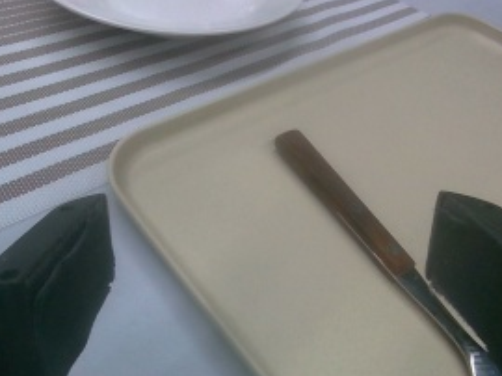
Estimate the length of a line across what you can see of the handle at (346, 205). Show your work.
Actual span ≈ 9.6 cm
Endpoints: (282, 134), (404, 270)
Apparent span = √((404 - 282)² + (270 - 134)²) = 183 px
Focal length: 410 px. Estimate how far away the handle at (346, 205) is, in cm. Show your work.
Distance = focal length × actual span / apparent span = 410 × 9.6 / 183 = 21.5 cm
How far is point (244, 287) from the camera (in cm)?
17.8
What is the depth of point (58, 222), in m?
0.081
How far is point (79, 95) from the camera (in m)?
0.251
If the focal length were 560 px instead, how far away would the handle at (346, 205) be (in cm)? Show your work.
Distance = focal length × actual span / apparent span = 560 × 9.6 / 183 = 29.4 cm
